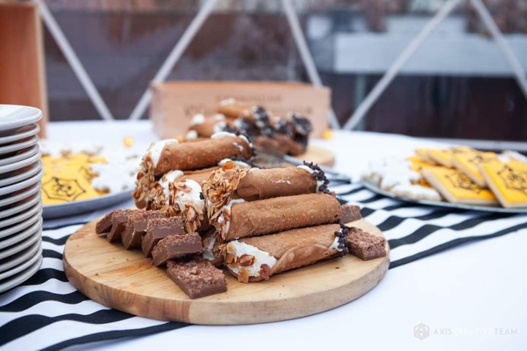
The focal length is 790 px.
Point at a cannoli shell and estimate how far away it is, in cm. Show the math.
Location: (280, 214)
Opposite edges: (222, 233), (339, 205)
Span in the image = sqrt((339 - 222)**2 + (233 - 205)**2) = 120 px
Actual span ~ 11.7 cm
Distance from the camera = focal length * actual span / span in the image = 790 * 11.7 / 120 = 77.0 cm
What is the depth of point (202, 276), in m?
0.724
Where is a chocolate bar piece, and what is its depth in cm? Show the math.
Location: (197, 277)
Opposite edges: (167, 269), (226, 286)
Span in the image = sqrt((226 - 167)**2 + (286 - 269)**2) = 61 px
Actual span ~ 5.6 cm
Distance from the camera = focal length * actual span / span in the image = 790 * 5.6 / 61 = 72.5 cm
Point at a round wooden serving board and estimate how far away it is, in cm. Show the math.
Location: (226, 308)
Opposite edges: (68, 277), (371, 288)
Span in the image = sqrt((371 - 68)**2 + (288 - 277)**2) = 303 px
Actual span ~ 28.1 cm
Distance from the camera = focal length * actual span / span in the image = 790 * 28.1 / 303 = 73.3 cm
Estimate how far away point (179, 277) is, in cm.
72.5
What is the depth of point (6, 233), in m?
0.706
